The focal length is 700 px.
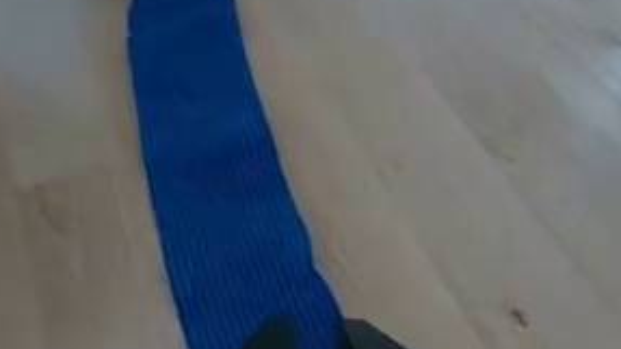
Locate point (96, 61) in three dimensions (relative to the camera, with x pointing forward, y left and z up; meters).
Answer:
(0.310, 0.096, 0.050)

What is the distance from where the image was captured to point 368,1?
33.8 cm

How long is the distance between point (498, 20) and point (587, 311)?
0.148 m

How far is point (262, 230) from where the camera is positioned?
0.818ft

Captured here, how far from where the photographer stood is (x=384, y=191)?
0.263 metres

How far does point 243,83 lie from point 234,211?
68 millimetres

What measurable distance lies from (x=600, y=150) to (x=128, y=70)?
7.67 inches

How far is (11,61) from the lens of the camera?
0.309m

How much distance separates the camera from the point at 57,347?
0.218 meters

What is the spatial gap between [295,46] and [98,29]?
0.304 ft

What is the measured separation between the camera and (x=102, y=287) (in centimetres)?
23.3

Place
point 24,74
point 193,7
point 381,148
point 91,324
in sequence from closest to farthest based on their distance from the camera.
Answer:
point 91,324 < point 381,148 < point 24,74 < point 193,7

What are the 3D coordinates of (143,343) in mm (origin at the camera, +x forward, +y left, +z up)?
(220, 54, -54)

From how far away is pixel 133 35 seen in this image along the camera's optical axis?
0.320 metres

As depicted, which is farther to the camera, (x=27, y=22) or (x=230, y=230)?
(x=27, y=22)

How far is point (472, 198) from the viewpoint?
26.2 cm

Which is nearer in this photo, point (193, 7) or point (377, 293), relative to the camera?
point (377, 293)

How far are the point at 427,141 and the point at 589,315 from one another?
0.088 metres

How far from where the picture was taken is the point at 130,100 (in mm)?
293

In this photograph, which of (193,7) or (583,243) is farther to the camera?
(193,7)

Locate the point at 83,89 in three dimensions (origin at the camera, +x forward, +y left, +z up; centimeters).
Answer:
(29.7, 9.8, 3.6)

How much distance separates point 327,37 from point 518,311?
150 millimetres

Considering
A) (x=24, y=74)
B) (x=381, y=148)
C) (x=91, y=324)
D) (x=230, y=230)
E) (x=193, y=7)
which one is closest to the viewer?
(x=91, y=324)
